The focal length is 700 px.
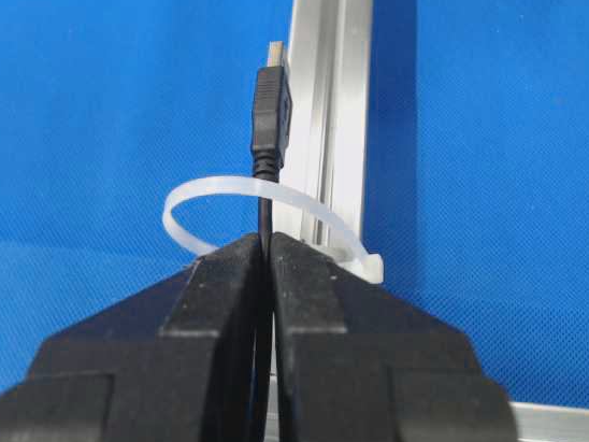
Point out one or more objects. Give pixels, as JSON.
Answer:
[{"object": "wire", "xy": [266, 217]}]

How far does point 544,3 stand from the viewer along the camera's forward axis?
30.5 centimetres

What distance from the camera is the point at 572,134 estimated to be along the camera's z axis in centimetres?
27.3

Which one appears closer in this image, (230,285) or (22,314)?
(230,285)

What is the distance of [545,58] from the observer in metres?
0.291

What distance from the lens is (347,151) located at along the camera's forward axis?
23.2 centimetres

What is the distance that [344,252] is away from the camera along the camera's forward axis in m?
0.209

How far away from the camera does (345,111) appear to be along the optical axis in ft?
0.788

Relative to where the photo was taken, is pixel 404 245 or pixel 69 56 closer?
pixel 404 245

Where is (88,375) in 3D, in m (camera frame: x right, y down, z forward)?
(-0.021, 0.016, 0.070)

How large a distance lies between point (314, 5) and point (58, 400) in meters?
0.220

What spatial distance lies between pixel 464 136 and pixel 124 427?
8.97 inches

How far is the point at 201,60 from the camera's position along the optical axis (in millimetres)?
283

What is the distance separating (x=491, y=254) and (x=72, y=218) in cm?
14.9

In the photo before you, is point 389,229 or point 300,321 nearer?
point 300,321

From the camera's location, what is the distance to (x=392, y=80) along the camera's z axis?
28.2cm

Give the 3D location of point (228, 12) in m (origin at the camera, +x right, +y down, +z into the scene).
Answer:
(-0.028, -0.089, 0.296)

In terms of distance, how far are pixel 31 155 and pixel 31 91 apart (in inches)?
1.20
